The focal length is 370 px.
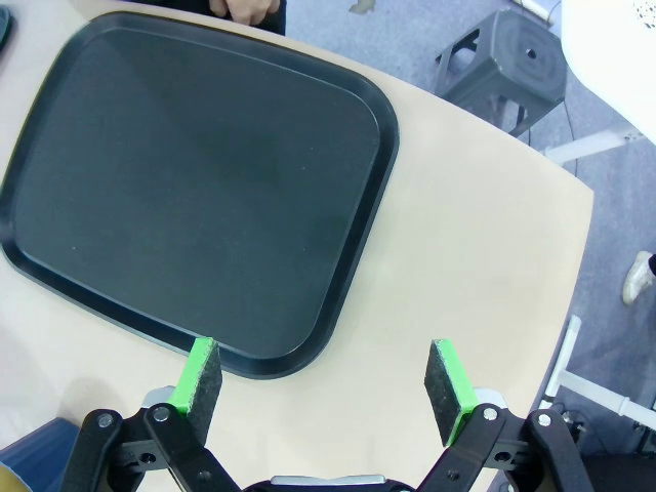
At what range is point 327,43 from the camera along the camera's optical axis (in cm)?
117.4

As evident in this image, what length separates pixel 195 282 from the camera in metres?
0.294

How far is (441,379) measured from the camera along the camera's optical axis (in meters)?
0.117

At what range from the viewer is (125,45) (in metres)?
0.279

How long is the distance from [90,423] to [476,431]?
0.362 feet

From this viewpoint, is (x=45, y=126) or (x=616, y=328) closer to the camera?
(x=45, y=126)

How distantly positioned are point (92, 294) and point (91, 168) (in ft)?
0.370

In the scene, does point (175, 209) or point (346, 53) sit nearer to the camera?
point (175, 209)

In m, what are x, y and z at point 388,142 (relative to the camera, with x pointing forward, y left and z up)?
(0.303, -0.051, 0.094)

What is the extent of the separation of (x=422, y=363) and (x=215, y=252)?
0.681ft

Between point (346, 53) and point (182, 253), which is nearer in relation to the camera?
point (182, 253)

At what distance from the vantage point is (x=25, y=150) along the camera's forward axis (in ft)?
0.865

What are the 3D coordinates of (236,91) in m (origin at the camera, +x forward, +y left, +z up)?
(0.294, 0.080, 0.141)

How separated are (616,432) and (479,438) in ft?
7.078

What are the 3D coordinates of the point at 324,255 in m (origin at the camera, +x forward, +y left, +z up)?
(0.306, 0.004, -0.001)

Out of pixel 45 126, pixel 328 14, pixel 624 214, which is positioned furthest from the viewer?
pixel 624 214

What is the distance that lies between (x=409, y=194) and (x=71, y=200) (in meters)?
0.308

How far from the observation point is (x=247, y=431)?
30.5 centimetres

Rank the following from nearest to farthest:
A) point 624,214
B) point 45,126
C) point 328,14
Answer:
1. point 45,126
2. point 328,14
3. point 624,214

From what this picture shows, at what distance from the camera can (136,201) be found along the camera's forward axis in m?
0.286

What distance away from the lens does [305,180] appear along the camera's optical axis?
30.3 centimetres

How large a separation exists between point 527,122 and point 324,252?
1.012 metres

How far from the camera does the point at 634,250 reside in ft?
4.467
